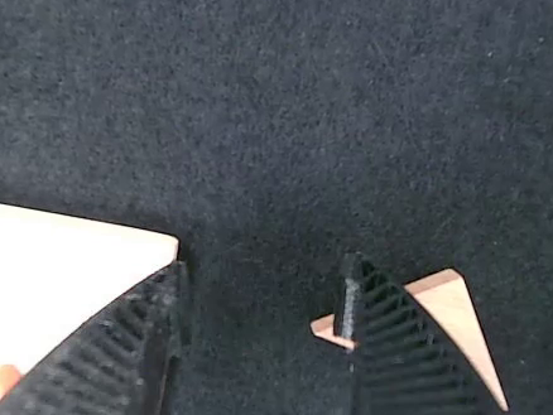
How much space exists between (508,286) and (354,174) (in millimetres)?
46

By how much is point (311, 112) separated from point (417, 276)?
0.151ft

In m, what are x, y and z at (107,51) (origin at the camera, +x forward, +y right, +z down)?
(0.125, -0.037, -0.035)

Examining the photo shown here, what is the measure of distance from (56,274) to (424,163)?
3.45 inches

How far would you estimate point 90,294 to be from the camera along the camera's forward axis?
128mm

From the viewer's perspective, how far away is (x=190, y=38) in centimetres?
12.6

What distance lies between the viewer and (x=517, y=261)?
0.140m

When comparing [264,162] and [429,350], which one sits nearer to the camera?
[429,350]

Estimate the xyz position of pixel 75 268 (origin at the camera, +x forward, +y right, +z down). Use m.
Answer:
(0.127, -0.045, 0.014)

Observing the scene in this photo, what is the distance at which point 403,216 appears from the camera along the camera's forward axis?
0.445 ft

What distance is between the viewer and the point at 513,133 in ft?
0.444

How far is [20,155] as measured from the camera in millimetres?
126

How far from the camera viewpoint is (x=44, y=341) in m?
0.129

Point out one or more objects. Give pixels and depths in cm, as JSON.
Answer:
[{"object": "small tan triangle", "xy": [457, 314], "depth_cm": 13.3}]

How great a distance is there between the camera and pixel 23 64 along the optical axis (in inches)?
4.87

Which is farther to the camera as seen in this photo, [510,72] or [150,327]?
[510,72]
